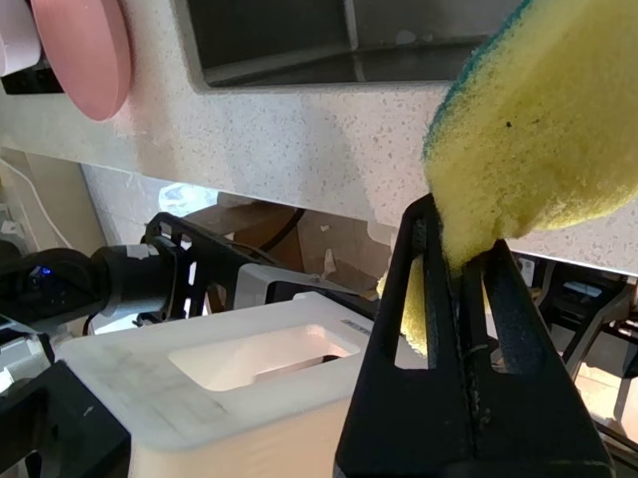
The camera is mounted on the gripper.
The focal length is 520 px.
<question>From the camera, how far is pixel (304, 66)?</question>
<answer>582 mm</answer>
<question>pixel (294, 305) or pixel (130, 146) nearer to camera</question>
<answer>Pixel (294, 305)</answer>
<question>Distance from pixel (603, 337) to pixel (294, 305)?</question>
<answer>866 mm</answer>
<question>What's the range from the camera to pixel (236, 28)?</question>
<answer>559 mm</answer>
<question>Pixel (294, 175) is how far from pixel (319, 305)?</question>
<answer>134 mm</answer>
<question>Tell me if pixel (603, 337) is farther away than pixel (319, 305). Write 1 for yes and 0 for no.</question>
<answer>1</answer>
